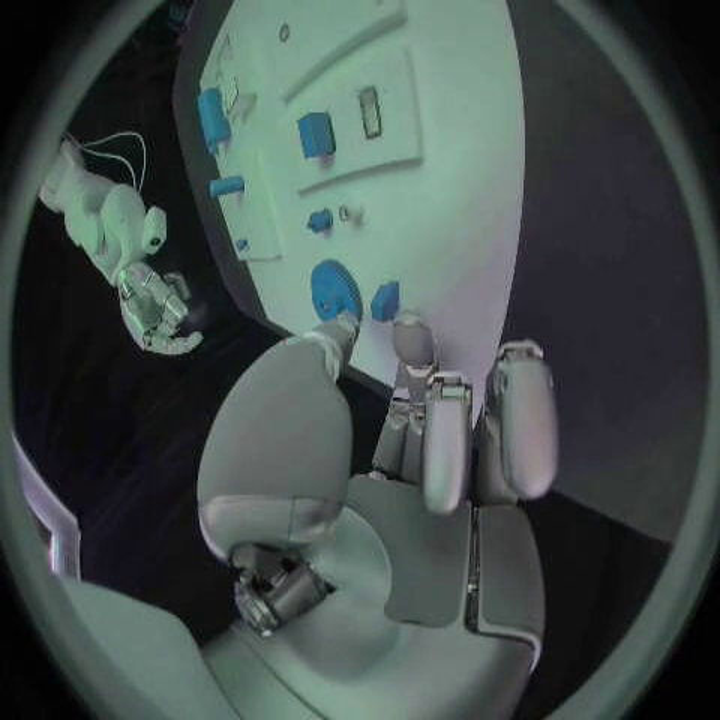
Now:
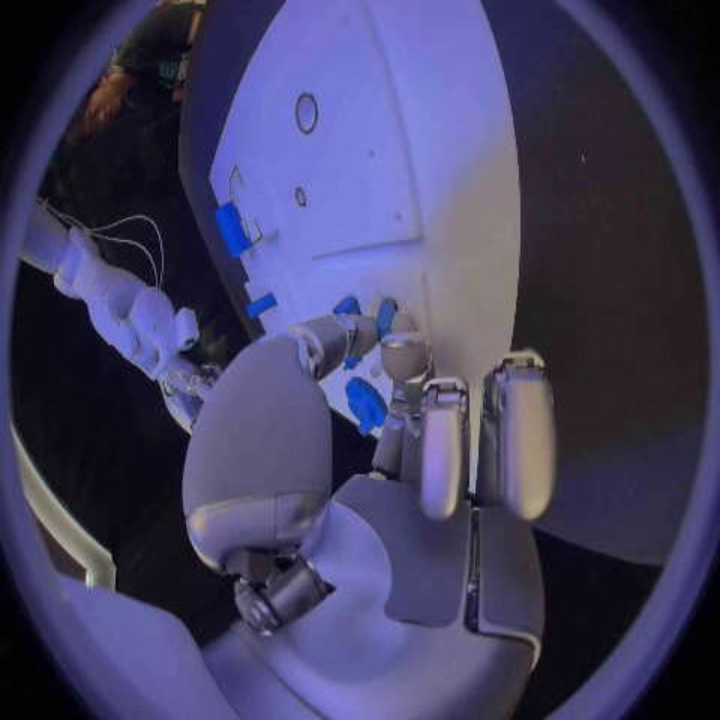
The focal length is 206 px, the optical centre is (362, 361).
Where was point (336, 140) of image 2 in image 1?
out of view
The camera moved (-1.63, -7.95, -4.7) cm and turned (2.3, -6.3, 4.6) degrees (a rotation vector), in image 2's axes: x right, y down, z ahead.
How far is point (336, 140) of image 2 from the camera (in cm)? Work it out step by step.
Same point in image 1: out of view, so can't triangulate
Depth: about 9.3 cm
